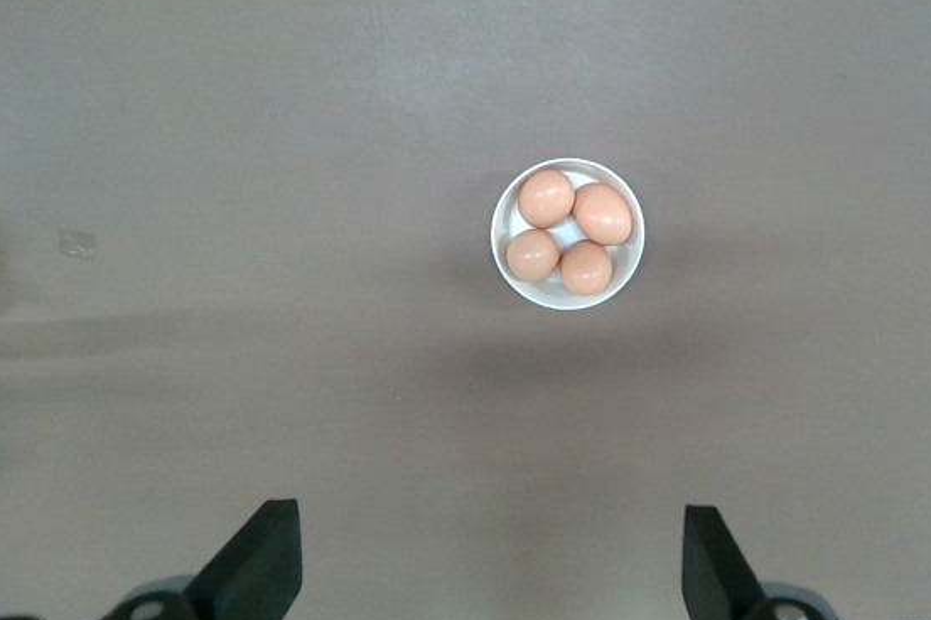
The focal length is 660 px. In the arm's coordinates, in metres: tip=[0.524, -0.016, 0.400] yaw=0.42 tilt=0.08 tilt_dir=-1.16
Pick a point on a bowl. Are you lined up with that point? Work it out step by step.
Bowl: pixel (545, 293)
Where the gripper would land: (522, 269)
Gap right in the picture ≈ 0.018 m
Gap up in the picture ≈ -0.022 m
Picture right, in the arm's axes = (cos(yaw), sin(yaw)) = (cos(0.42), sin(0.42)) = (0.913, 0.408)
Picture up, in the arm's axes = (-sin(yaw), cos(yaw)) = (-0.408, 0.913)
Move = gap right · picture right + gap up · picture up = 0.018 · (0.913, 0.408) + (-0.022) · (-0.408, 0.913) = (0.025, -0.013) m
New position = tip + move = (0.524, -0.016) + (0.025, -0.013) = (0.549, -0.029) m
Distance to move = √(0.025² + (-0.013)²) = 0.028 m
Lined up (within 0.02 m)? 0.028 ≥ 0.02, so no
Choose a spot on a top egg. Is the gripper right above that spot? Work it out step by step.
Top egg: pixel (601, 211)
Where the gripper would land: (522, 269)
Gap right in the picture ≈ 0.061 m
Gap up in the picture ≈ 0.044 m
Picture right, in the arm's axes = (cos(yaw), sin(yaw)) = (cos(0.42), sin(0.42)) = (0.913, 0.408)
Picture up, in the arm's axes = (-sin(yaw), cos(yaw)) = (-0.408, 0.913)
Move = gap right · picture right + gap up · picture up = 0.061 · (0.913, 0.408) + 0.044 · (-0.408, 0.913) = (0.038, 0.065) m
New position = tip + move = (0.524, -0.016) + (0.038, 0.065) = (0.562, 0.049) m
Distance to move = √(0.038² + 0.065²) = 0.075 m
Lined up (within 0.02 m)? 0.075 ≥ 0.02, so no
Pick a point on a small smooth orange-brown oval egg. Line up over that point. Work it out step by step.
Small smooth orange-brown oval egg: pixel (545, 201)
Where the gripper would land: (522, 269)
Gap right in the picture ≈ 0.019 m
Gap up in the picture ≈ 0.052 m
Picture right, in the arm's axes = (cos(yaw), sin(yaw)) = (cos(0.42), sin(0.42)) = (0.913, 0.408)
Picture up, in the arm's axes = (-sin(yaw), cos(yaw)) = (-0.408, 0.913)
Move = gap right · picture right + gap up · picture up = 0.019 · (0.913, 0.408) + 0.052 · (-0.408, 0.913) = (-0.004, 0.055) m
New position = tip + move = (0.524, -0.016) + (-0.004, 0.055) = (0.520, 0.039) m
Distance to move = √((-0.004)² + 0.055²) = 0.055 m
Lined up to begin with (within 0.02 m)? 0.055 ≥ 0.02, so no
